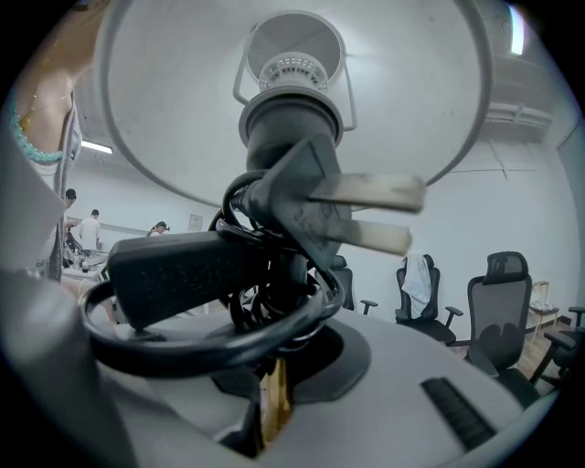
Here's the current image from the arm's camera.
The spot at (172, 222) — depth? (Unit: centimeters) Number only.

346.9

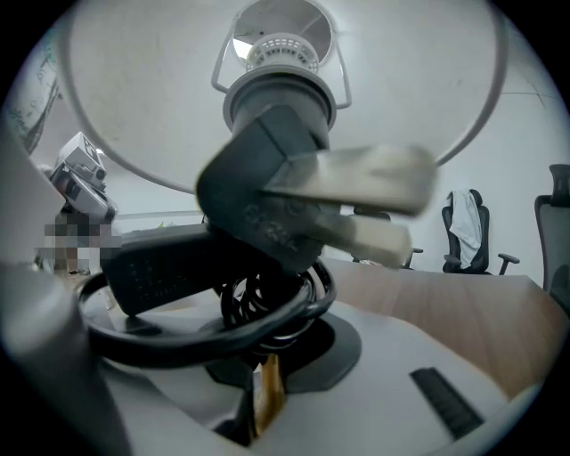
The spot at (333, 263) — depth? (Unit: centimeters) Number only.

54.7

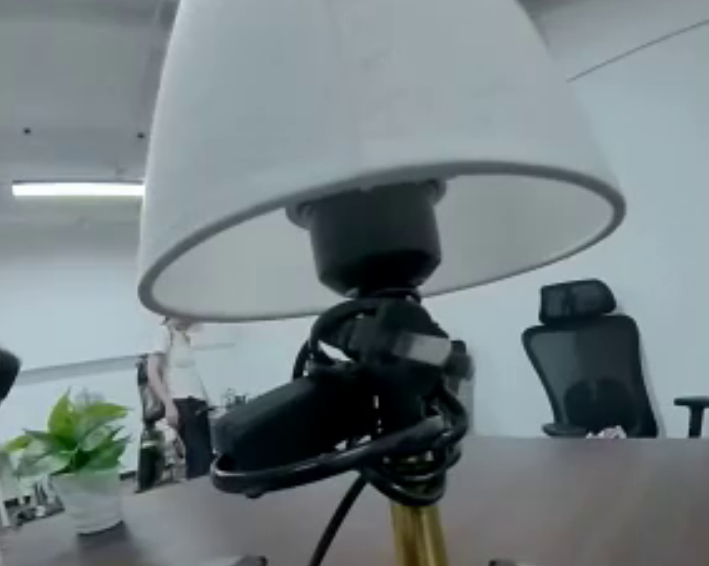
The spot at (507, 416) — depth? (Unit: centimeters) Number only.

185.8

